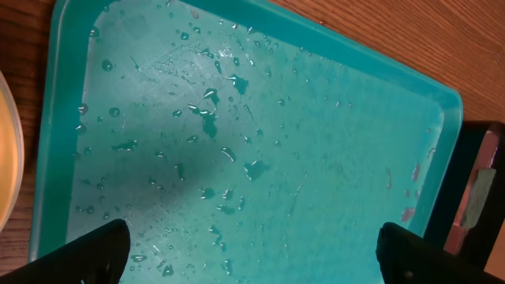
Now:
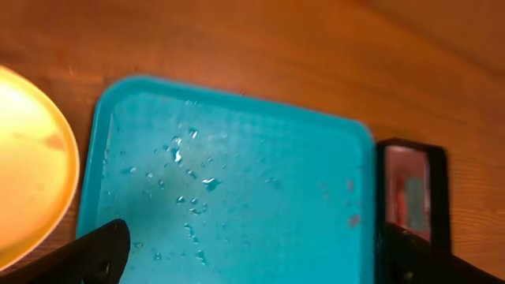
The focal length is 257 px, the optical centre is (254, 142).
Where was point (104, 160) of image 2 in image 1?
[80, 124]
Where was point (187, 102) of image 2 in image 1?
[235, 26]
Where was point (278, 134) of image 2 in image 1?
[357, 98]
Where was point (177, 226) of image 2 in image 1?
[199, 230]
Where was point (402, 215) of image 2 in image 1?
[460, 212]
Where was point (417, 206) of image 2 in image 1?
[478, 202]
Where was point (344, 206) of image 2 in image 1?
[403, 197]
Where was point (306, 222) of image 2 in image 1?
[359, 218]
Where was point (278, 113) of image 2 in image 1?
[367, 65]
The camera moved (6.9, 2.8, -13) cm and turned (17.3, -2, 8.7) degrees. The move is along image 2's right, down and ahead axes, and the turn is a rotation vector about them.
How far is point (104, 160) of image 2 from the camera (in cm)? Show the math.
Same point in image 1: (80, 124)
Lens distortion: small
Without the rotation = (80, 124) rotated by (-17.3, 2, -8.7) degrees = (91, 229)
Parallax in y = 229 - 160 = 69 px
Pixels from centre = 229 - 142 = 87 px
Depth = (focal length * move down - pixels from centre * move ahead) / parallax = (257 * 2.8 - 87 * (-13)) / 69 = (719.6 - (-1131)) / 69 = 1850.6 / 69 = 26.8 cm
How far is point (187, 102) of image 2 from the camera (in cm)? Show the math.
Same point in image 1: (235, 26)
Lens distortion: small
Without the rotation = (235, 26) rotated by (-17.3, 2, -8.7) degrees = (235, 113)
Parallax in x = 235 - 187 = 48 px
Pixels from centre = 235 - 254 = -19 px
Depth = (focal length * move right - pixels from centre * move ahead) / parallax = (257 * 6.9 - (-19) * (-13)) / 48 = (1773.3 - 247) / 48 = 1526.3 / 48 = 31.8 cm
